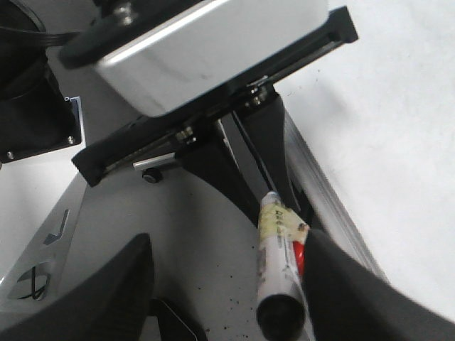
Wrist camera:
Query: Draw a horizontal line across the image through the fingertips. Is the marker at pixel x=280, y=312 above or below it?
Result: below
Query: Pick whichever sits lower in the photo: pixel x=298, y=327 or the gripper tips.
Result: pixel x=298, y=327
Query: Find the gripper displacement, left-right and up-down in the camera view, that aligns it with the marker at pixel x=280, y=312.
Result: right: 1.4 centimetres, down: 0.8 centimetres
